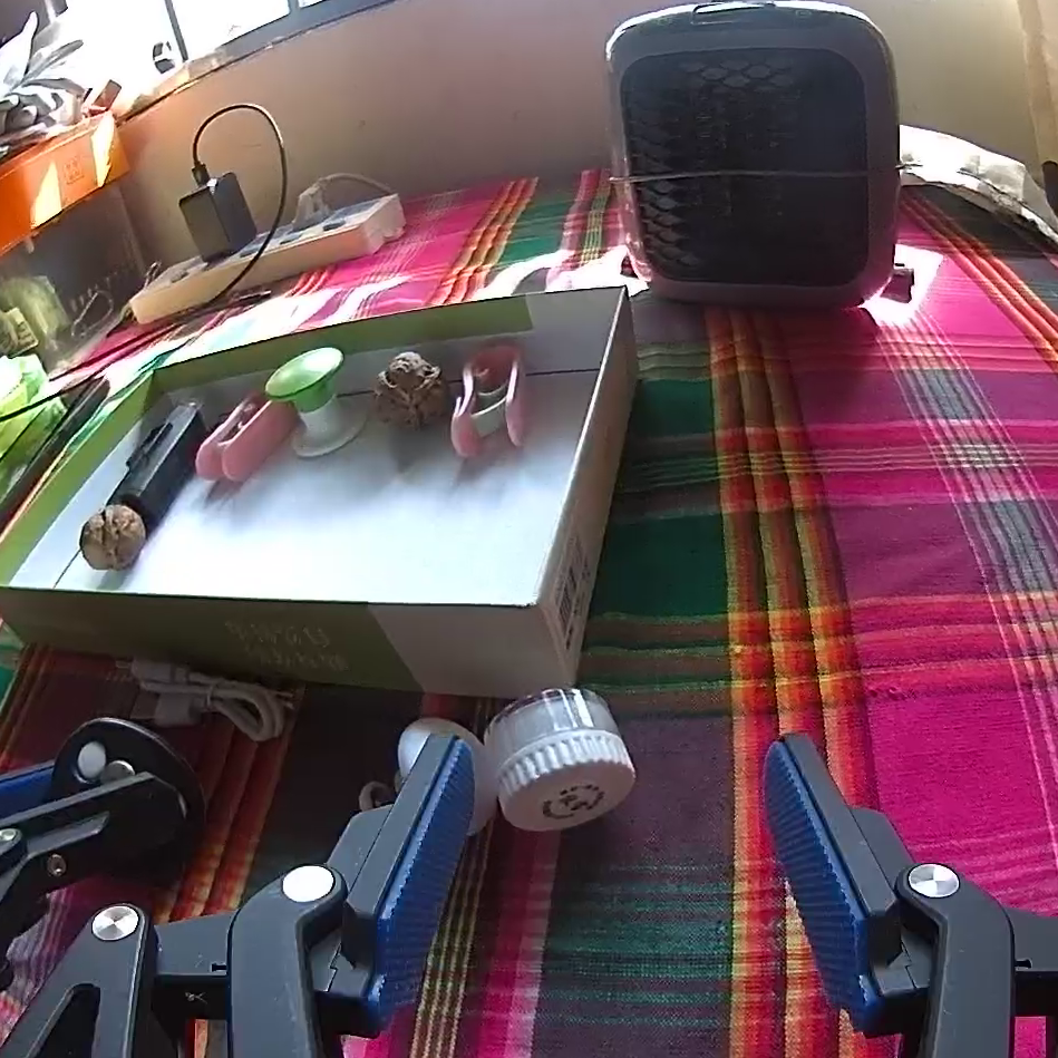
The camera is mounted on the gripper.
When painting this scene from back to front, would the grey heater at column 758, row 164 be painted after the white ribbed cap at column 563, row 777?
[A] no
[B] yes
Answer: [A] no
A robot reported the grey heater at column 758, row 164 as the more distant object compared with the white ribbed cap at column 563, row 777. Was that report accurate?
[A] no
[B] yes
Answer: [B] yes
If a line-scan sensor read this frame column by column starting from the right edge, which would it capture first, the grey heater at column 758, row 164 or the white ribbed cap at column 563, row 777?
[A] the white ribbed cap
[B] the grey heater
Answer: [B] the grey heater
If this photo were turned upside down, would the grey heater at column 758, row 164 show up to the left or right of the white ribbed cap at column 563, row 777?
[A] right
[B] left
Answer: [B] left
